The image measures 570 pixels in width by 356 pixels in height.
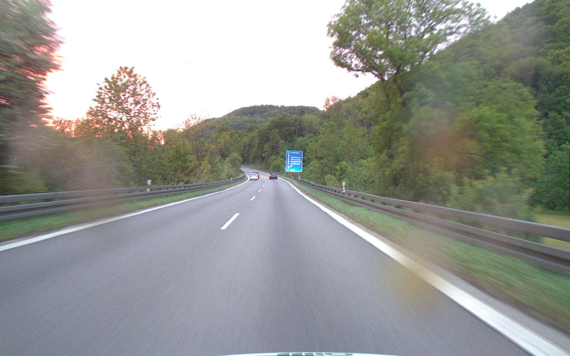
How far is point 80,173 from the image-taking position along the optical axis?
24641 mm

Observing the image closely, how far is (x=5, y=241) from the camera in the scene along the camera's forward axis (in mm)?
10738

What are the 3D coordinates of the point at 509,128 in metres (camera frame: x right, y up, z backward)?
(14.63, 2.96, -31.93)

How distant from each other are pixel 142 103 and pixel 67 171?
897 inches

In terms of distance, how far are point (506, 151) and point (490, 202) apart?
424 inches

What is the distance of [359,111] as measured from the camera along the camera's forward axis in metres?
45.3

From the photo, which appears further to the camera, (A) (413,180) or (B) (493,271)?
(A) (413,180)

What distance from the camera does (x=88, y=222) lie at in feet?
49.5

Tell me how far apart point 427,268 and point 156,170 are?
41.0 metres

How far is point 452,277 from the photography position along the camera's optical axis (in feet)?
24.8

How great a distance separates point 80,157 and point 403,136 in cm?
1956

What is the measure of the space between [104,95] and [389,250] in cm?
3897

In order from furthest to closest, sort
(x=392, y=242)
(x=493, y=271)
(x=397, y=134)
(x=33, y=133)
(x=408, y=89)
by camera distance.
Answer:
(x=397, y=134) → (x=408, y=89) → (x=33, y=133) → (x=392, y=242) → (x=493, y=271)

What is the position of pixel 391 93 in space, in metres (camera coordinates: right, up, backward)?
(7.55, 5.80, -35.63)

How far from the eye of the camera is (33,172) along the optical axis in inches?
820

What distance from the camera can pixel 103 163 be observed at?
28.0m

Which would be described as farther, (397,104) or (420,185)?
(397,104)

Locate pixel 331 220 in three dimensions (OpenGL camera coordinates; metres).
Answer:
(1.50, -1.56, -17.40)

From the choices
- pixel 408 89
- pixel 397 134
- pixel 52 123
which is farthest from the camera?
pixel 397 134

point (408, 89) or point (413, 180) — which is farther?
point (408, 89)

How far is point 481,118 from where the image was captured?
3062 centimetres

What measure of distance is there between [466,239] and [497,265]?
2016 millimetres

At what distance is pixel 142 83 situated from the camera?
45.9 metres
